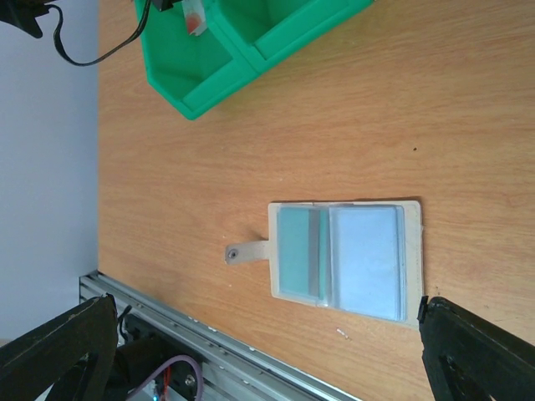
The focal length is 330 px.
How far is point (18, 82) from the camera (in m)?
0.596
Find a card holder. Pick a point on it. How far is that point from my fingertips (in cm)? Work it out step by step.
Where the fingertips would meet: at (267, 314), depth ≈ 9.5 cm
Card holder: at (273, 251), depth ≈ 35.7 cm
Ahead = object depth - fingertip depth = 35.7 - 9.5 = 26.2 cm
Right of the fingertips ≈ 0.9 cm
Down from the fingertips ≈ 2.4 cm
Straight-line distance = √(ahead² + right² + down²) = √(26.2² + 0.9² + 2.4²) = 26.3 cm
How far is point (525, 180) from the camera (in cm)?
21.9
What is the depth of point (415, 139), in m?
0.264
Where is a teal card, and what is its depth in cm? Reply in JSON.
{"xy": [300, 251], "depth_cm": 33.2}
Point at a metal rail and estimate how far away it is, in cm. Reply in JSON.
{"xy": [193, 335], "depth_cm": 47.0}
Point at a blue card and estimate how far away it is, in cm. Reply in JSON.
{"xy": [365, 260], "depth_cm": 28.6}
